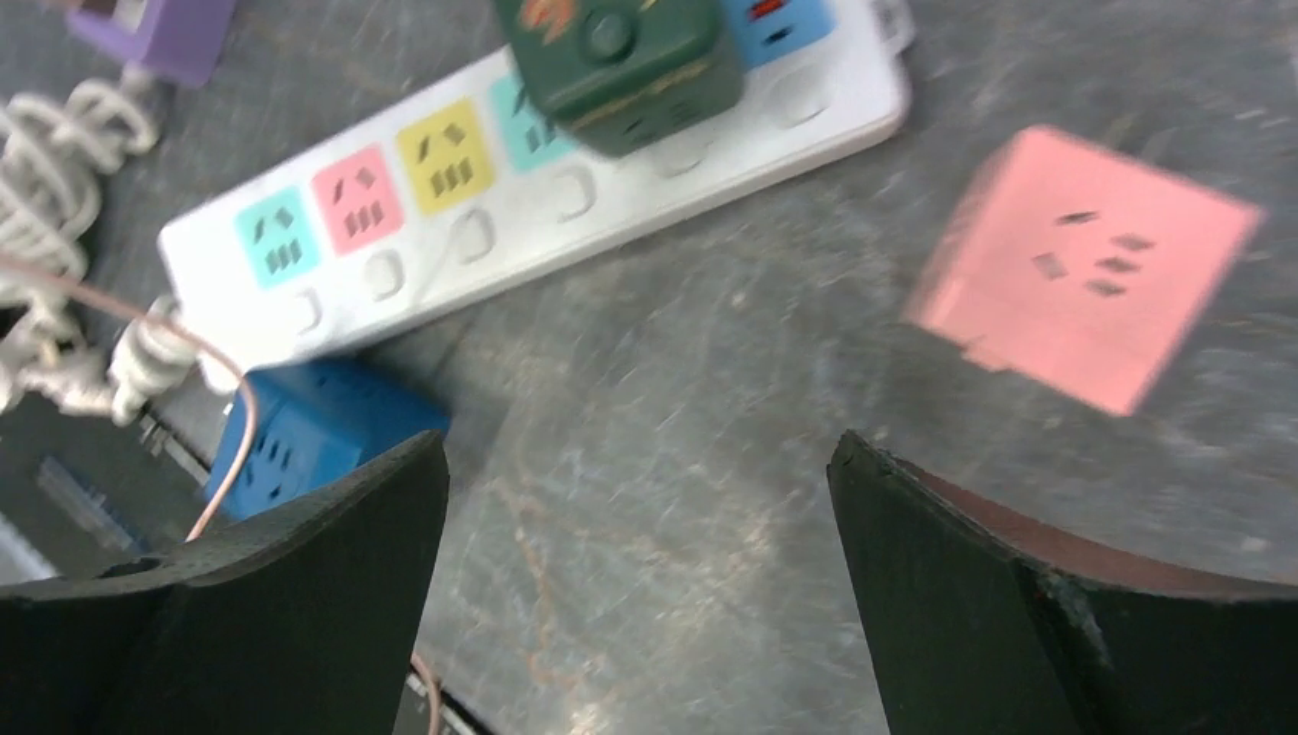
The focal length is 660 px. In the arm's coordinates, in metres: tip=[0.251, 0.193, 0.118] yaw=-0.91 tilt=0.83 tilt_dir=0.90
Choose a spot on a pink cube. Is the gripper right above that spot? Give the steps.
Pink cube: pixel (1087, 268)
Where the gripper would land: (718, 388)
Error right in the image ≈ 0.106 m
Error up in the image ≈ 0.040 m
Image right, in the arm's axes = (cos(yaw), sin(yaw)) = (cos(-0.91), sin(-0.91)) = (0.614, -0.790)
Image up, in the arm's axes = (-sin(yaw), cos(yaw)) = (0.790, 0.614)
Move = error right * image right + error up * image up = 0.106 * (0.614, -0.790) + 0.040 * (0.790, 0.614) = (0.097, -0.059) m
Target = tip + move = (0.251, 0.193) + (0.097, -0.059) = (0.348, 0.134) m
Distance to move = sqrt(0.097^2 + (-0.059)^2) = 0.114 m
Lined up (within 0.02 m)? 0.114 >= 0.02, so no
